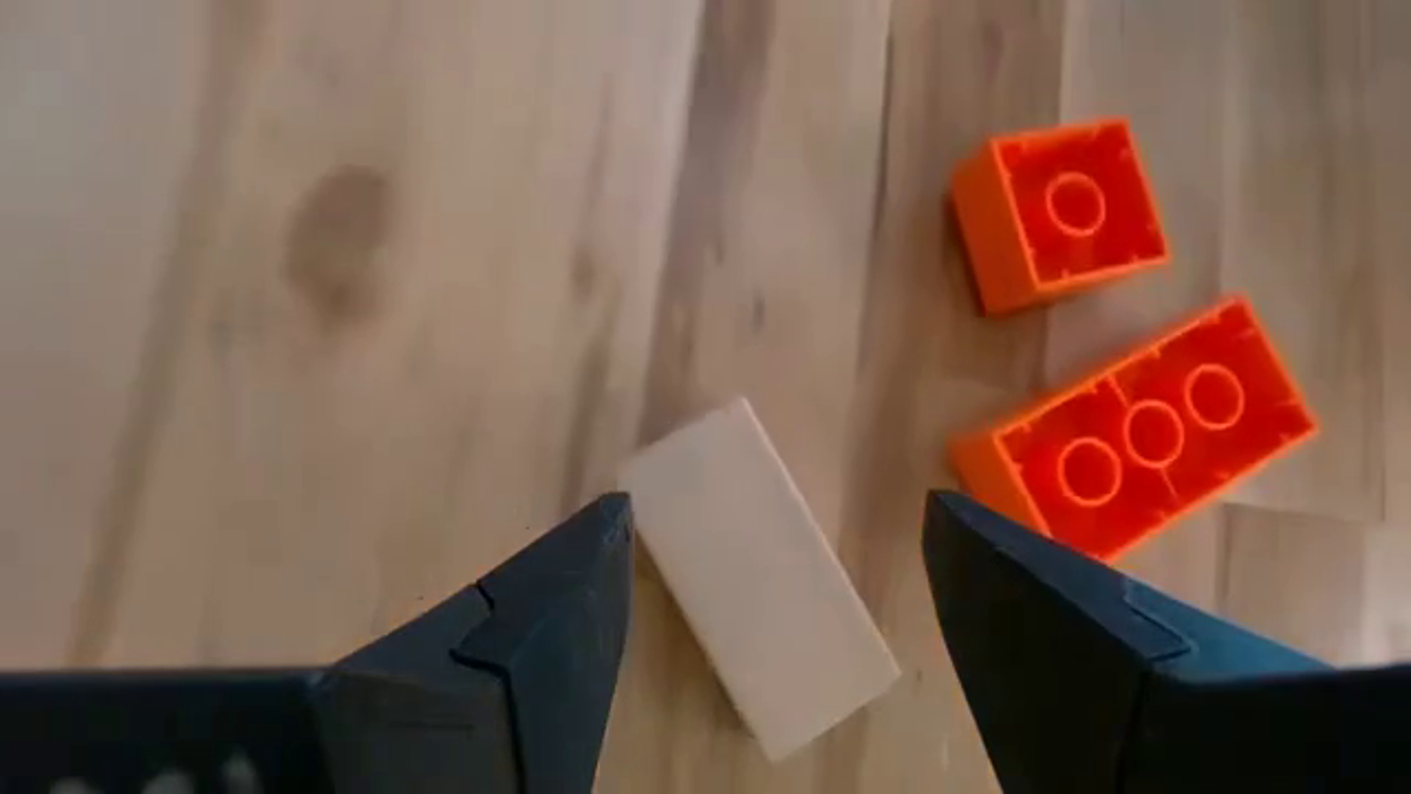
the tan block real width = 3.1 cm
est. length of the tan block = 6.2 cm
